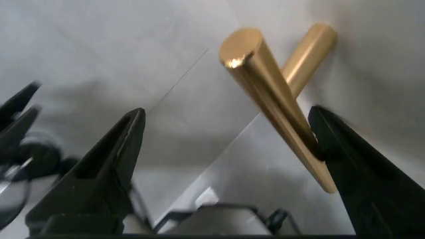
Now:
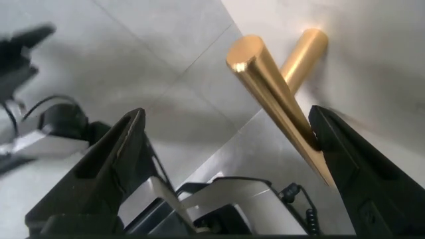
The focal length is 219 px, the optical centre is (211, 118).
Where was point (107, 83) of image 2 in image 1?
[82, 113]
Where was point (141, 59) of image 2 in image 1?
[117, 87]
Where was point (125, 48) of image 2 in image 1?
[100, 77]
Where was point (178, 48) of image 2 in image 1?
[157, 73]
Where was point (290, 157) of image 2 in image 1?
[277, 176]
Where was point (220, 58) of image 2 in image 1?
[201, 81]
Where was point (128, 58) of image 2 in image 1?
[104, 87]
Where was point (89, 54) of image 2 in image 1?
[62, 85]
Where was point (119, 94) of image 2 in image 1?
[96, 123]
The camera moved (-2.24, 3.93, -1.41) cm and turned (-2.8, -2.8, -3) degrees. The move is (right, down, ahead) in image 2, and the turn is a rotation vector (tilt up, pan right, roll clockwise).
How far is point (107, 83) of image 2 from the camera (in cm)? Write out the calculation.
Same point in image 1: (82, 113)
Lens distortion: small
Corrected for the turn = (82, 113) rotated by (2.8, 2.8, 3) degrees = (96, 96)
Disparity in y = 96 - 83 = 13 px
Pixels from centre = 96 - 118 = -22 px
Depth = (focal length · move down - pixels from centre · move ahead) / disparity = (219 · 3.93 - (-22) · (-1.41)) / 13 = (860.67 - 31.02) / 13 = 829.65 / 13 = 63.8 cm
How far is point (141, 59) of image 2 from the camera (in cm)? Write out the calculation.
Same point in image 1: (117, 87)
Lens distortion: small
Corrected for the turn = (117, 87) rotated by (2.8, 2.8, 3) degrees = (131, 72)
Disparity in y = 72 - 59 = 13 px
Pixels from centre = 72 - 118 = -46 px
Depth = (focal length · move down - pixels from centre · move ahead) / disparity = (219 · 3.93 - (-46) · (-1.41)) / 13 = (860.67 - 64.86) / 13 = 795.81 / 13 = 61.2 cm
